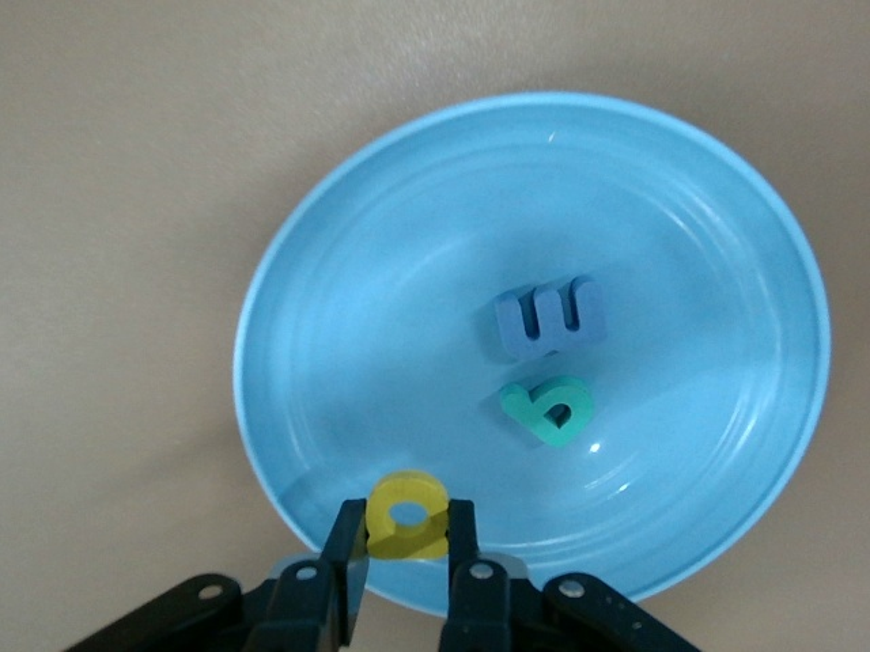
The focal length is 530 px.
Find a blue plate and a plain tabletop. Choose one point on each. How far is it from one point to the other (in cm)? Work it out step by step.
Blue plate: at (341, 270), depth ≈ 17.6 cm
Plain tabletop: at (124, 204), depth ≈ 17.6 cm
Difference across the image ≈ 7.7 cm
Depth difference = 17.6 − 17.6 = 0.0 cm
Total distance = √(difference across the image² + depth difference²) = √(7.7² + 0.0²) = 7.7 cm
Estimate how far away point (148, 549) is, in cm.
22.8
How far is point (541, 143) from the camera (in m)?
0.158
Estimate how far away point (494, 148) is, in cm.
15.8
